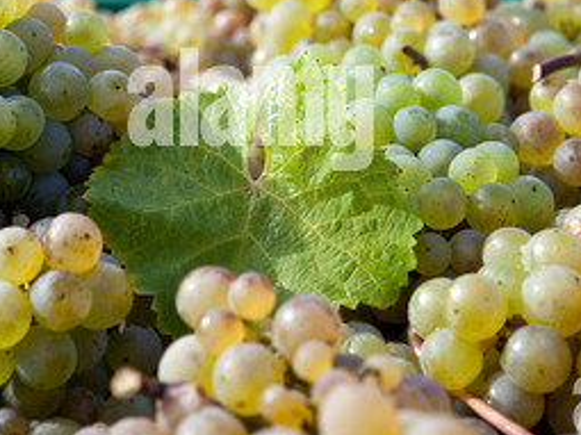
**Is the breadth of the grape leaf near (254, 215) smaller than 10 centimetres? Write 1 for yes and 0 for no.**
1

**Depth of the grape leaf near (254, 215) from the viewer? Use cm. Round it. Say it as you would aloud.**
Thirty-five centimetres.

